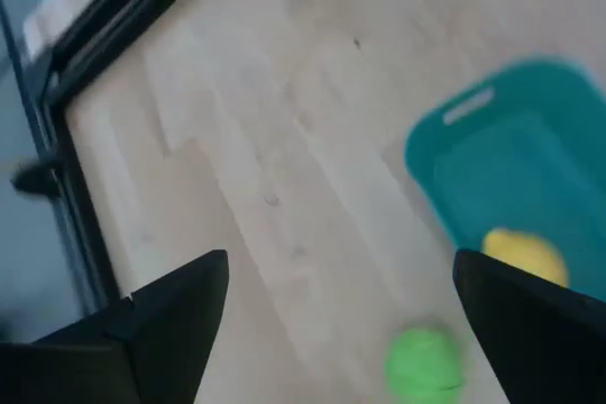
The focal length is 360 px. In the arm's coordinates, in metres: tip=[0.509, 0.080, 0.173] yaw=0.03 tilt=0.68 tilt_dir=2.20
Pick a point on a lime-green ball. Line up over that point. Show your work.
Lime-green ball: pixel (423, 361)
Where the gripper would land: (426, 274)
Offset right in the picture ≈ 0.000 m
Offset up in the picture ≈ -0.052 m
Picture right, in the arm's axes = (cos(yaw), sin(yaw)) = (cos(0.03), sin(0.03)) = (1.000, 0.030)
Picture up, in the arm's axes = (-sin(yaw), cos(yaw)) = (-0.030, 1.000)
Move = offset right · picture right + offset up · picture up = 0.000 · (1.000, 0.030) + (-0.052) · (-0.030, 1.000) = (0.002, -0.052) m
Target = tip + move = (0.509, 0.080) + (0.002, -0.052) = (0.511, 0.028) m
Length of the move = √(0.002² + (-0.052)²) = 0.052 m
Lined up to begin with (within 0.02 m)? 0.052 ≥ 0.02, so no
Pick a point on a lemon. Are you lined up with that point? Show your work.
Lemon: pixel (523, 257)
Where the gripper would land: (426, 274)
Offset right in the picture ≈ 0.059 m
Offset up in the picture ≈ 0.008 m
Picture right, in the arm's axes = (cos(yaw), sin(yaw)) = (cos(0.03), sin(0.03)) = (1.000, 0.030)
Picture up, in the arm's axes = (-sin(yaw), cos(yaw)) = (-0.030, 1.000)
Move = offset right · picture right + offset up · picture up = 0.059 · (1.000, 0.030) + 0.008 · (-0.030, 1.000) = (0.059, 0.010) m
Target = tip + move = (0.509, 0.080) + (0.059, 0.010) = (0.568, 0.090) m
Length of the move = √(0.059² + 0.010²) = 0.060 m
Lined up (within 0.02 m)? 0.060 ≥ 0.02, so no
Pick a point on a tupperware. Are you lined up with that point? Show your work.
Tupperware: pixel (544, 157)
Where the gripper would land: (426, 274)
Offset right in the picture ≈ 0.081 m
Offset up in the picture ≈ 0.074 m
Picture right, in the arm's axes = (cos(yaw), sin(yaw)) = (cos(0.03), sin(0.03)) = (1.000, 0.030)
Picture up, in the arm's axes = (-sin(yaw), cos(yaw)) = (-0.030, 1.000)
Move = offset right · picture right + offset up · picture up = 0.081 · (1.000, 0.030) + 0.074 · (-0.030, 1.000) = (0.079, 0.076) m
Target = tip + move = (0.509, 0.080) + (0.079, 0.076) = (0.588, 0.156) m
Length of the move = √(0.079² + 0.076²) = 0.110 m
Lined up (within 0.02 m)? 0.110 ≥ 0.02, so no
